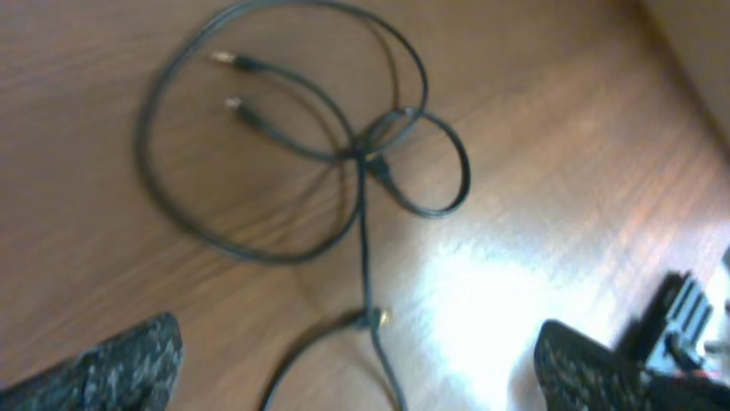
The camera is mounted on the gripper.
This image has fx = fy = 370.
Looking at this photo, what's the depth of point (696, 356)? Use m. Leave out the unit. 0.429
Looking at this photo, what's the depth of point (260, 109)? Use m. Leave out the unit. 0.315
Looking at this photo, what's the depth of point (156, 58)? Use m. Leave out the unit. 0.289
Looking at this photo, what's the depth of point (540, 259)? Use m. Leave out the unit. 0.409
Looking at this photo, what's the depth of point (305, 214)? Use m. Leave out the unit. 0.309
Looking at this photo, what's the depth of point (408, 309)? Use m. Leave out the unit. 0.328
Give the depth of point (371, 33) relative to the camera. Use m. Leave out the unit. 0.385
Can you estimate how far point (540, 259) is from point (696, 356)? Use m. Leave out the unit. 0.227
